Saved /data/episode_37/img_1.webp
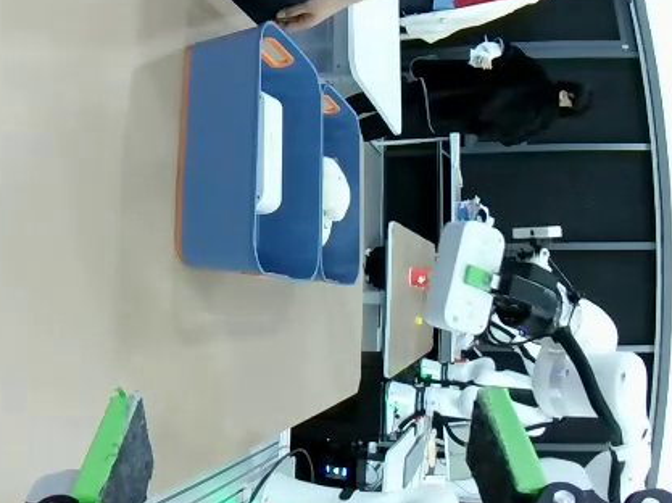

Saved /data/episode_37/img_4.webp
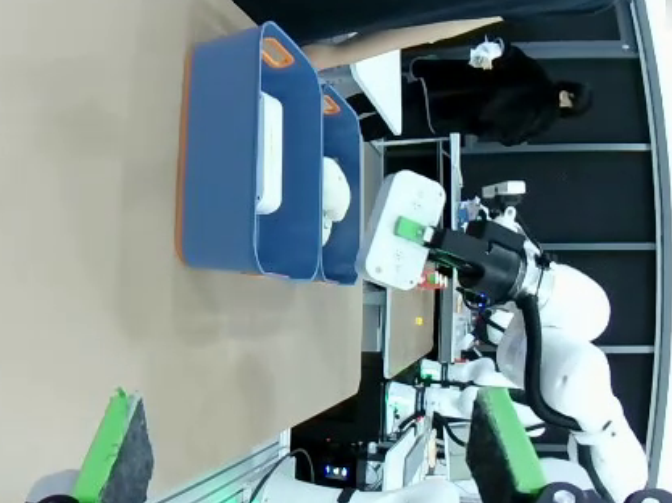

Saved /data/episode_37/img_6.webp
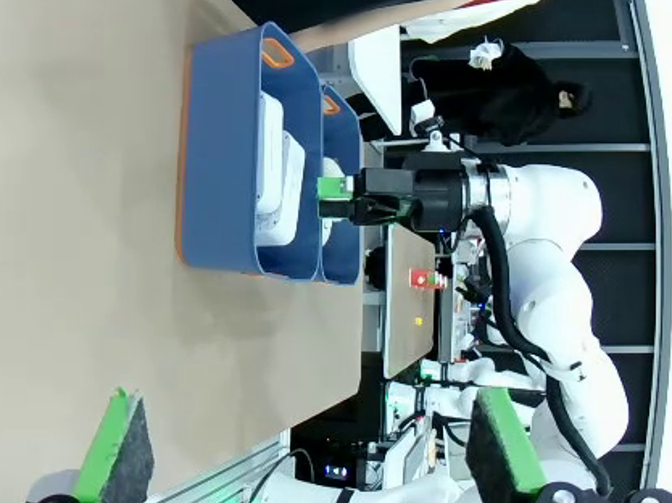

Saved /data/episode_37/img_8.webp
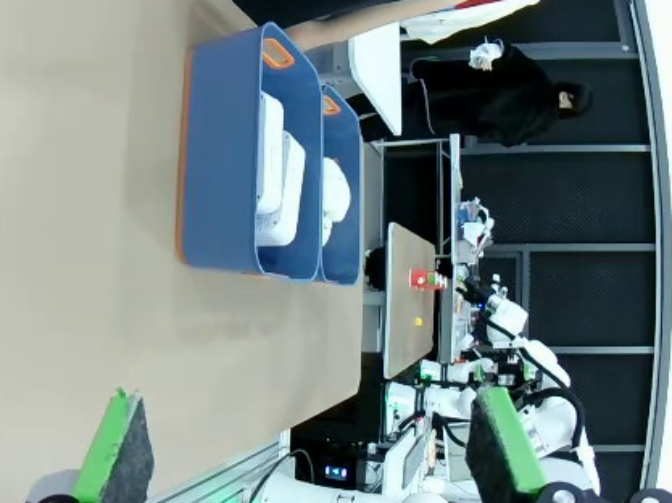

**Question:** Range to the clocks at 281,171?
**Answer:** Maybe 0.64 meters.

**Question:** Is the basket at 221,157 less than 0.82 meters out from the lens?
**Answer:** Yes.

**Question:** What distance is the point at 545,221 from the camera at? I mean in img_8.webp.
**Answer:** The point at 545,221 sits about 4.47 meters away.

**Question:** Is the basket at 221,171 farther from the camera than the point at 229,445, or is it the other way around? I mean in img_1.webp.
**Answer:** The point at 229,445 is further.

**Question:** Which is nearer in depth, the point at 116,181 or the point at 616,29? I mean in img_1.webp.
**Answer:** Pretty sure it's the point at 116,181.

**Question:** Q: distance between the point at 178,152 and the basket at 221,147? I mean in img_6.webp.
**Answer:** They're about 0.05 meters apart.

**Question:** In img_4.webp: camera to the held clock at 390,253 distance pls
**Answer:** Looks like 0.66 meters.

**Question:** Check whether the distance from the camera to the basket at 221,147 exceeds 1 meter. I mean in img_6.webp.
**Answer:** No.

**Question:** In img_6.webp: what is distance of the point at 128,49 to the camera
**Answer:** That's 0.50 meters.

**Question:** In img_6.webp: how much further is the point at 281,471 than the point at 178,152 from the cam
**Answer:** My estimate is 0.62 meters.

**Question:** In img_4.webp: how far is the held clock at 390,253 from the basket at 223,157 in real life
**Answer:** ~0.22 meters

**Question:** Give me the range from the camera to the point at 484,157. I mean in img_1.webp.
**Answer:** Close to 4.72 meters.

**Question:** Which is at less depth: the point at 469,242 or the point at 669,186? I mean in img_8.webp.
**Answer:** It's the point at 669,186.

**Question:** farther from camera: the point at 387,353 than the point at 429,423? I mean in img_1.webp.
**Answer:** No.

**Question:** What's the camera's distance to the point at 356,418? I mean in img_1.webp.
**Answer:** Its depth is about 2.22 meters.

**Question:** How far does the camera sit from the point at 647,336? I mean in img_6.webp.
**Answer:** The camera is 4.05 meters from the point at 647,336.

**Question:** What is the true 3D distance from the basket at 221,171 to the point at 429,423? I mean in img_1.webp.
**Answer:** Roughly 2.41 meters in a straight line.

